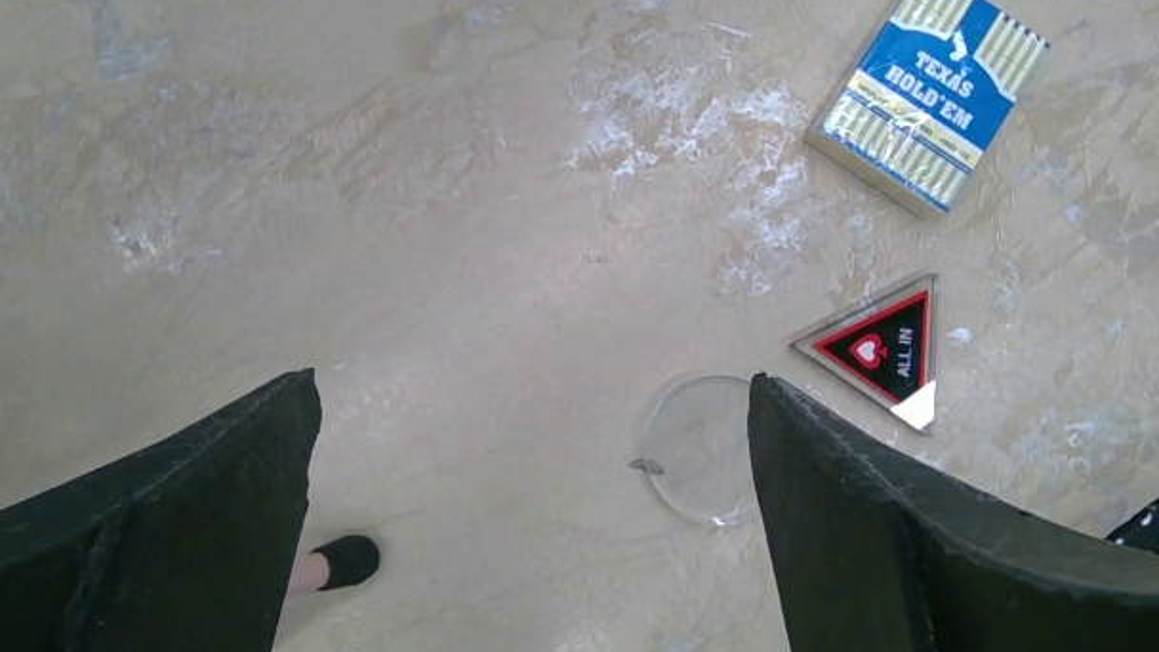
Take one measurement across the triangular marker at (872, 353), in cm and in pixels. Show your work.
Real size ≈ 5.7 cm
Opposite edges: (803, 353), (933, 353)
Size in pixels = 933 - 803 = 130 px
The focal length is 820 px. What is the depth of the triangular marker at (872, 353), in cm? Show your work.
Depth = focal length * real size / size in pixels = 820 * 5.7 / 130 = 36.0 cm
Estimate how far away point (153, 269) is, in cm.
35.3
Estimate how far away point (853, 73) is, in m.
0.348
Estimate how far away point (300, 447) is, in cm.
13.6
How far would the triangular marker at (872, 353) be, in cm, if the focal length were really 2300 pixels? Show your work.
Depth = focal length * real size / size in pixels = 2300 * 5.7 / 130 = 100.8 cm
